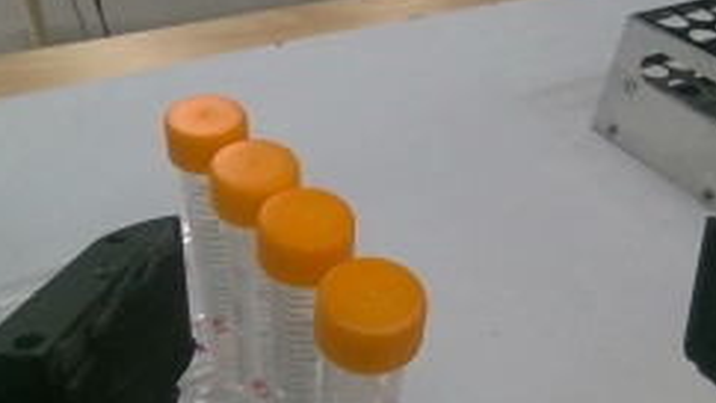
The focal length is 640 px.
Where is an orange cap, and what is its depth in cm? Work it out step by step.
Location: (371, 294)
Endpoints: (369, 259), (369, 374)
Apparent size = 374 − 259 = 115 px
Physical size ≈ 2.2 cm
Distance = focal length × physical size ÷ apparent size = 640 × 2.2 ÷ 115 = 12.2 cm
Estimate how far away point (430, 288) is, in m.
0.291
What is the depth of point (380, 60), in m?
0.452
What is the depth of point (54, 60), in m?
0.459
